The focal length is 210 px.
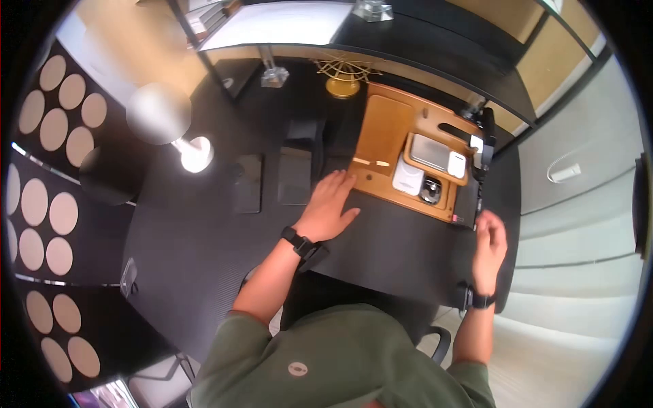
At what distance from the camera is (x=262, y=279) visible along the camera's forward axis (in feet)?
1.17

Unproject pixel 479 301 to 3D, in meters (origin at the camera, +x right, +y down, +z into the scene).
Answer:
(0.294, 0.188, 0.301)

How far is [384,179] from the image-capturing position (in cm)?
46.0

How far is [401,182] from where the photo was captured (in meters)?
0.45

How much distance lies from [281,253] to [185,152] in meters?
0.42

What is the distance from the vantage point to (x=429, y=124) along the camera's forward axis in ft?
1.24

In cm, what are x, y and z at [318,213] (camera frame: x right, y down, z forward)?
(-2.1, 1.4, 40.3)

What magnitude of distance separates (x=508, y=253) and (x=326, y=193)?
0.52 m

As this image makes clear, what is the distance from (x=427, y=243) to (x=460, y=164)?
0.650 feet

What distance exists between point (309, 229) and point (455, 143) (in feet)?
1.19

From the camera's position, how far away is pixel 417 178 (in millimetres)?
448

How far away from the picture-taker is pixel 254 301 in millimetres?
341

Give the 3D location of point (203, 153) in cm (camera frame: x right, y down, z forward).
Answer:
(-34.7, -14.5, 49.2)

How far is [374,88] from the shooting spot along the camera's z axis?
1.121 ft

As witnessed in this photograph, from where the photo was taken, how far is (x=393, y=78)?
1.842 ft

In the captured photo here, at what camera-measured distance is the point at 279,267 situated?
1.192ft
